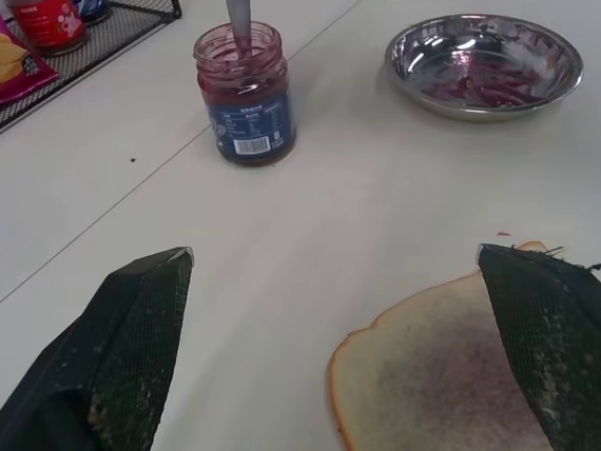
Q1. What is the depth value of the metal bowl at (483,65)?
A1. Seen from the camera, the metal bowl at (483,65) lies at a depth of 33.4 cm.

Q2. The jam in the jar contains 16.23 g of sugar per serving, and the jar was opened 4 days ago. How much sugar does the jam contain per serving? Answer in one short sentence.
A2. The jam contains 16.23 g of sugar per serving.

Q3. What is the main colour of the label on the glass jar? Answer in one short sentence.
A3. The label on the jar is mainly blue.

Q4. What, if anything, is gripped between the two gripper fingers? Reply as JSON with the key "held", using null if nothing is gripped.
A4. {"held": null}

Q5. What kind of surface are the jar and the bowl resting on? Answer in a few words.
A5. A white tabletop

